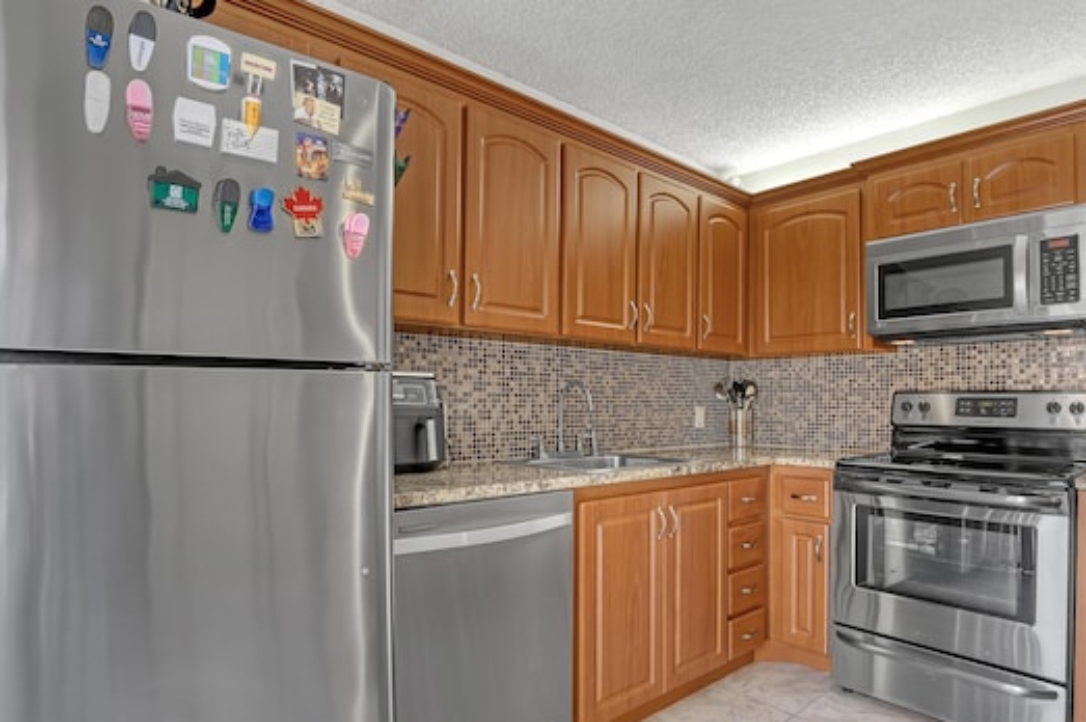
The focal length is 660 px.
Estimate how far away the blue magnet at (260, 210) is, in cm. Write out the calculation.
Opposite edges: (262, 186), (261, 233)
Real span ≈ 7.7 cm
Span in the image = √((262 − 261)² + (233 − 186)²) = 47 px
Distance from the camera = focal length × real span / span in the image = 660 × 7.7 / 47 = 108.1 cm
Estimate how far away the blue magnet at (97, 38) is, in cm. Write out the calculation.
Opposite edges: (99, 6), (99, 70)
Real span ≈ 9.0 cm
Span in the image = 70 − 6 = 64 px
Distance from the camera = focal length × real span / span in the image = 660 × 9.0 / 64 = 92.8 cm
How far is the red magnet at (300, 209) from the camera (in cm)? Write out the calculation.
Opposite edges: (303, 186), (303, 237)
Real span ≈ 9.0 cm
Span in the image = 237 − 186 = 51 px
Distance from the camera = focal length × real span / span in the image = 660 × 9.0 / 51 = 116.5 cm
